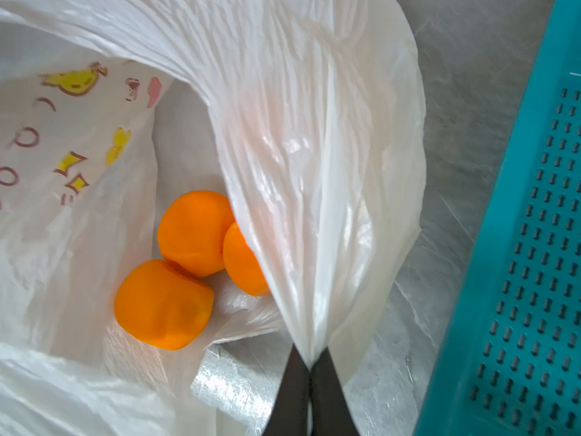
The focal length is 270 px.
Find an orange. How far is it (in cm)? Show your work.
Position in the image: (163, 302)
Endpoints: (122, 283), (203, 329)
Size in the image = √((203 - 122)² + (329 - 283)²) = 93 px
Real size ≈ 7.4 cm
Distance = focal length · real size / size in the image = 270 · 7.4 / 93 = 21.5 cm
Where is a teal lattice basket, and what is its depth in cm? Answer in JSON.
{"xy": [564, 355], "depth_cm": 18.6}
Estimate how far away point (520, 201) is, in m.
0.13
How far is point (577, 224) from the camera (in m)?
0.20
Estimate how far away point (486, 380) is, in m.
0.19
